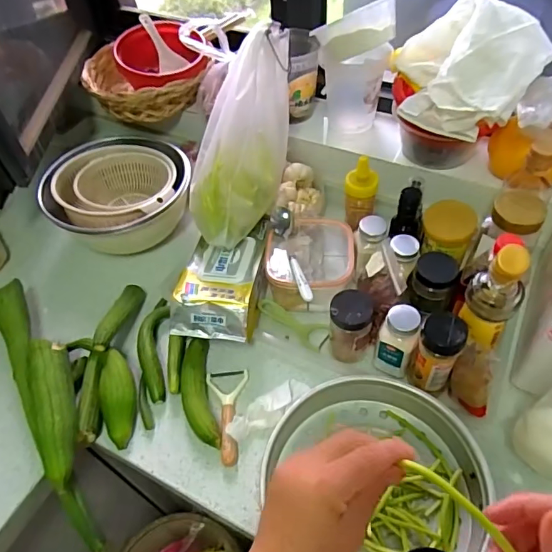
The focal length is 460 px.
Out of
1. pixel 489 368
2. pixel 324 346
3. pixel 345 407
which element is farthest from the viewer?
pixel 324 346

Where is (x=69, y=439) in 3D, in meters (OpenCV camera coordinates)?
(-0.265, 0.210, 0.597)

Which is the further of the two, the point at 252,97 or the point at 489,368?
the point at 252,97

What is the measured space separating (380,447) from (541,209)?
453 millimetres

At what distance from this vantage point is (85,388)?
2.198 feet

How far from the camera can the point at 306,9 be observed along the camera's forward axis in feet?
2.723

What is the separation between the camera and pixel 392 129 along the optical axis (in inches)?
34.55

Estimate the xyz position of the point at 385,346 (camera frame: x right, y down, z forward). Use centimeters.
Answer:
(14.8, 9.6, 63.2)

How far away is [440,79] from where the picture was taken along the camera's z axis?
0.686 metres

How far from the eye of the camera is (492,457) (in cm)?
60.9

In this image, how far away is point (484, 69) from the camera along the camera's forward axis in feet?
2.153

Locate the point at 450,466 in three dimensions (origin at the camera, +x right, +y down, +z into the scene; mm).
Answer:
(222, 243, 591)

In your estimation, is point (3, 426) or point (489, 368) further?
point (3, 426)

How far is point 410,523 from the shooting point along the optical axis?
0.548 metres

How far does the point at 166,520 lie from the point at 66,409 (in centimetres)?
56.2

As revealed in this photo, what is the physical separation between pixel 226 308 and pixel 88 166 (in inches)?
16.31

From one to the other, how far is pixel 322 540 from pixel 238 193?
19.99 inches

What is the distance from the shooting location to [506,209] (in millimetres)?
607

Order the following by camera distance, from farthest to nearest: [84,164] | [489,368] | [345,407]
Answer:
[84,164] > [345,407] > [489,368]

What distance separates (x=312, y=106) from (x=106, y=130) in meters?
0.516

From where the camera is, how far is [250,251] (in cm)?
73.5

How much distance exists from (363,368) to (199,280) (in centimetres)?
27.6

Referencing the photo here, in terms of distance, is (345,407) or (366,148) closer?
(345,407)
